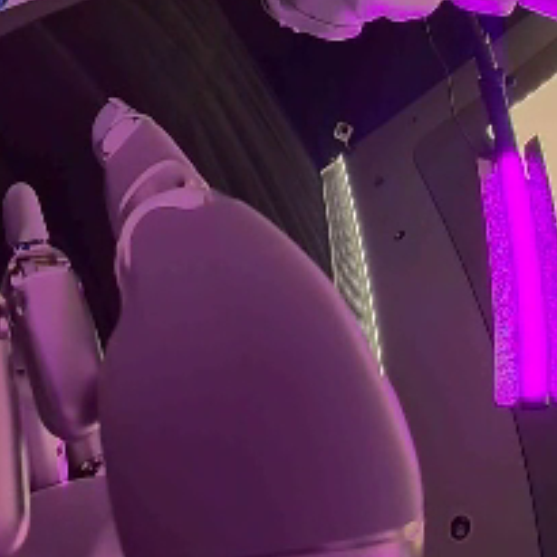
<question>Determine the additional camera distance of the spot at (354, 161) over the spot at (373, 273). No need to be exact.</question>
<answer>0.7 m behind.</answer>
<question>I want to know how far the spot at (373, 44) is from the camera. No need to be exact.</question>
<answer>Somewhere near 2.9 m.</answer>
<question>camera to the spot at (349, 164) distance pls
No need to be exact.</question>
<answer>About 3.2 m.</answer>
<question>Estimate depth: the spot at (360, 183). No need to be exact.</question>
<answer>Its depth is about 3.0 m.</answer>
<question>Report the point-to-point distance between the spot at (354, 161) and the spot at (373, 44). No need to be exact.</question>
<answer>Around 0.8 m, point to point.</answer>
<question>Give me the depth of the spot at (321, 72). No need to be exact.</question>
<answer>Somewhere near 2.9 m.</answer>
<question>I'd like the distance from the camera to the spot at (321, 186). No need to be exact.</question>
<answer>Approximately 3.4 m.</answer>
